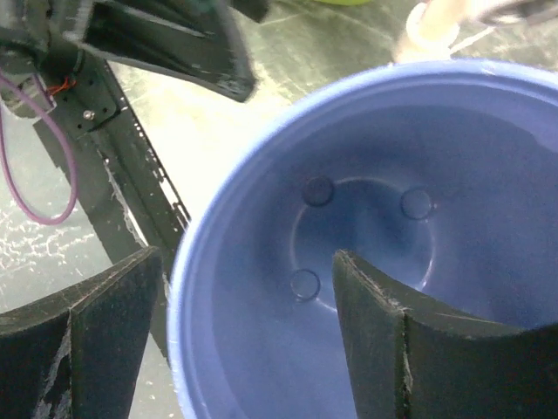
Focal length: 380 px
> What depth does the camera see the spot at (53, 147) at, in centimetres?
approximately 47.7 cm
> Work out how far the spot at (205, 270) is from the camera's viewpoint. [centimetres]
approximately 19.4 cm
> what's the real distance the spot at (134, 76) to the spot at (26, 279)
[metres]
approximately 0.308 m
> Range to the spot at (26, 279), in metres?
approximately 0.492 m
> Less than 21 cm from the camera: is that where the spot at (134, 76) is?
no
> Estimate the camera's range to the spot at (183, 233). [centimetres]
approximately 47.3 cm
